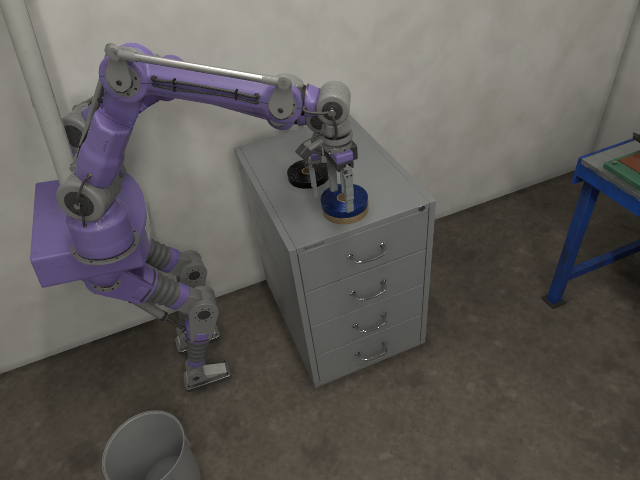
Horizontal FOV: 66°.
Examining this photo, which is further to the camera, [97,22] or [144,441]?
[144,441]

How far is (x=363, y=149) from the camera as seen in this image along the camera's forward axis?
1711mm

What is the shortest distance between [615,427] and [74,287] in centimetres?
199.9

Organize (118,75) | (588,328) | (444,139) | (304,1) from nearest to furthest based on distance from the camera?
(118,75)
(304,1)
(588,328)
(444,139)

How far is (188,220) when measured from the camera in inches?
75.77

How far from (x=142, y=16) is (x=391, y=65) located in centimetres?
88.8

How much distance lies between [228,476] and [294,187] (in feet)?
3.21

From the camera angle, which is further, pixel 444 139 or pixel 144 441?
pixel 444 139

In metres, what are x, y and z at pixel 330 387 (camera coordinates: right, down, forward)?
(0.039, 0.550, 1.836)

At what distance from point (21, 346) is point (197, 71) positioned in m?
1.63

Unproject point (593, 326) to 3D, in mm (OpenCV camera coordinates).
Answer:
(1068, 338, 1921)

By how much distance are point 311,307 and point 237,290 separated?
783 millimetres

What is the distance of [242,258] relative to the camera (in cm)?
214.9

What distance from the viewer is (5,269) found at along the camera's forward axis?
1757 millimetres

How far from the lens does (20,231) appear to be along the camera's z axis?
1.69 m

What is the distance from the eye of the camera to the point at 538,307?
2014 millimetres

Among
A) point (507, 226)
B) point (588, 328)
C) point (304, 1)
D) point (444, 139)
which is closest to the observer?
point (304, 1)

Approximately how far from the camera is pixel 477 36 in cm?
191.6

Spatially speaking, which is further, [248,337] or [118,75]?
[248,337]

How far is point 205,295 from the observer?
5.403 feet

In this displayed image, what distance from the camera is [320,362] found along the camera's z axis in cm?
175.0

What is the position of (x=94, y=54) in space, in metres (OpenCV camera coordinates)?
(-0.665, -0.547, 1.451)

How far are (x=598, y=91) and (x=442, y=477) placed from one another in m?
1.92
